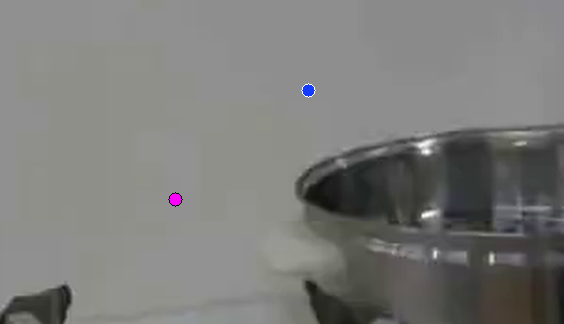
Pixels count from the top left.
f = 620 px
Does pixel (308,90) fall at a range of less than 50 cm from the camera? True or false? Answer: false
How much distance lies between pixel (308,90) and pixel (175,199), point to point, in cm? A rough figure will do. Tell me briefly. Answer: Approximately 21 cm.
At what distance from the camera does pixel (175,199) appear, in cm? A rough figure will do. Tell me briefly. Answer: Pixel (175,199) sits about 78 cm away.
